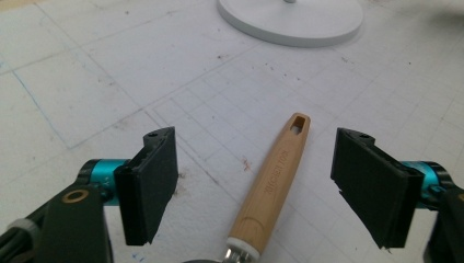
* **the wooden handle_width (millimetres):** 22
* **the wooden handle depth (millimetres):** 143
